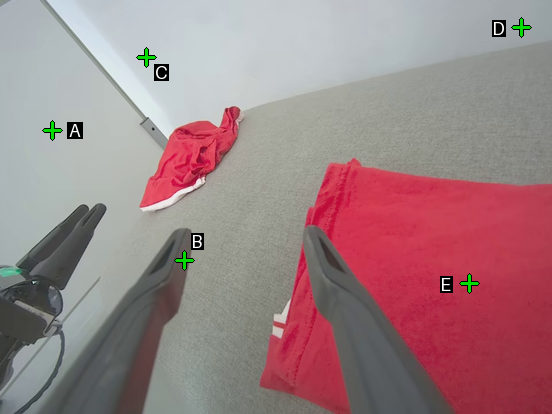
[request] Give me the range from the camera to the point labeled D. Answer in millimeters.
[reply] 434
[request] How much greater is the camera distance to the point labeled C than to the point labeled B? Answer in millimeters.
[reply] 843
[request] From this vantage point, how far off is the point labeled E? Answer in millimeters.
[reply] 151
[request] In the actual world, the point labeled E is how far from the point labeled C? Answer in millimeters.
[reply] 1095
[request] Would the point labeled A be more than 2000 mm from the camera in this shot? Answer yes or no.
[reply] No.
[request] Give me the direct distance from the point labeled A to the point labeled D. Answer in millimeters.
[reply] 1201
